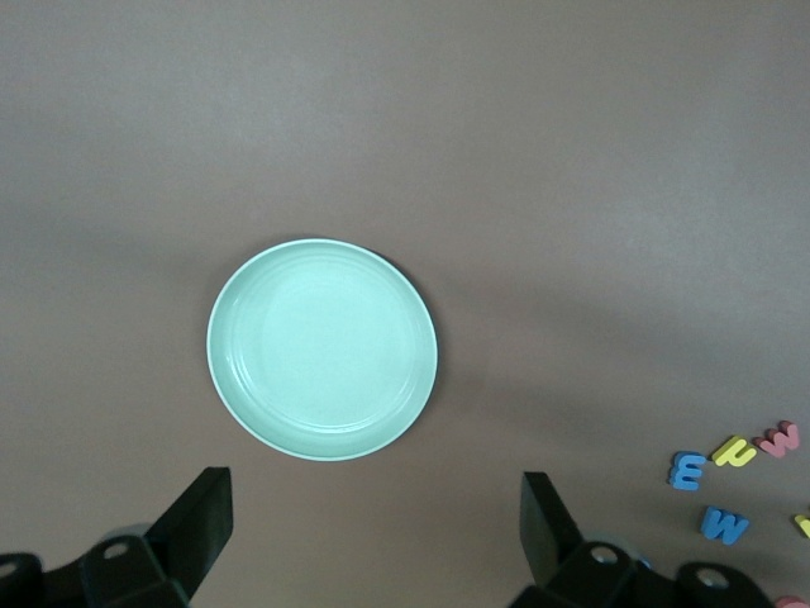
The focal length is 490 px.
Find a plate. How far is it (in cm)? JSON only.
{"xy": [324, 354], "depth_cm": 44.4}
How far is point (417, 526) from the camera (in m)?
0.49
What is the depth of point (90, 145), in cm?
41.0
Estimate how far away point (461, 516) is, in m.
0.48
